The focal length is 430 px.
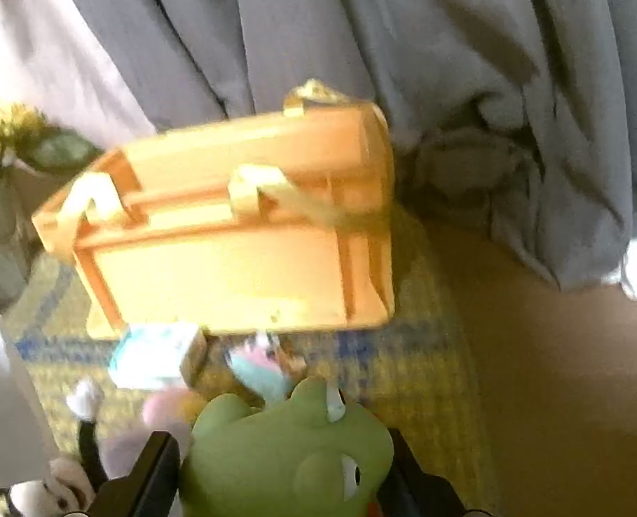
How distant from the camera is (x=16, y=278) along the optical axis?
0.493 metres

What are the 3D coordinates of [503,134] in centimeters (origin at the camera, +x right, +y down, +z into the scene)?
(21.6, -15.0, 45.9)

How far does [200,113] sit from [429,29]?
11.30 inches

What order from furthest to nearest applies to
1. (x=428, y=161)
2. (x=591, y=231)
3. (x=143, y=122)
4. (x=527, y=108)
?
(x=143, y=122)
(x=428, y=161)
(x=527, y=108)
(x=591, y=231)

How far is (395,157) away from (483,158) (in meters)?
0.114

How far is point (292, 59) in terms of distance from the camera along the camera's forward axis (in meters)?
0.436

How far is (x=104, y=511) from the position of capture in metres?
0.066

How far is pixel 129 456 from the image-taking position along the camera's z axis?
0.622 feet

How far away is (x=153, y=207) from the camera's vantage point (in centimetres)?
30.4

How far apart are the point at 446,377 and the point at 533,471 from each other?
9.6cm

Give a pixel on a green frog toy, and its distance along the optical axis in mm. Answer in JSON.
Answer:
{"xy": [282, 485], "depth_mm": 86}

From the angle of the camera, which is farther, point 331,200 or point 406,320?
point 406,320

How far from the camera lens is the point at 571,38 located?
274 millimetres

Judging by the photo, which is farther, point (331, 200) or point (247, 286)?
point (247, 286)

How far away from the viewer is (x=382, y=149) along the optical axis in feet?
0.993

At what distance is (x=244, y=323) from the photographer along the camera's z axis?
357mm

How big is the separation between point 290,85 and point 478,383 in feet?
1.171

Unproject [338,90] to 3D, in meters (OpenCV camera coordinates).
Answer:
(0.025, -0.190, 0.460)
